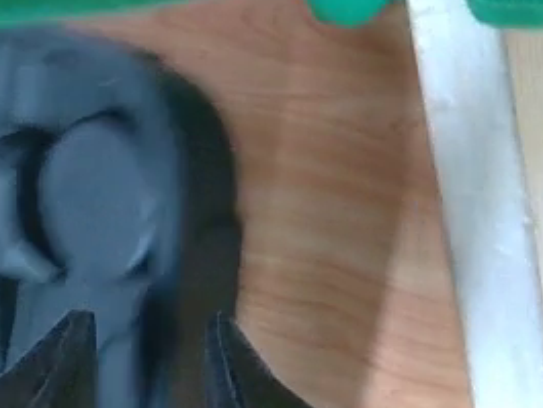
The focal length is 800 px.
Between the surface at (74, 283) and the surface at (269, 119), what's the distance in mm? Format: JSON
Answer: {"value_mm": 76}
Determine whether the surface at (335, 115) or the surface at (74, 283) is closer to the camera. Format: JSON
Answer: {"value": "surface at (74, 283)"}
The surface at (105, 124) — depth in mm? Format: JSON
Answer: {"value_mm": 168}
i need the depth for the surface at (533, 363)
(in mm) Format: JSON
Answer: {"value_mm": 163}
How far away from the viewer does the surface at (269, 119) sit in mm? Format: JSON
Answer: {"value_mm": 221}
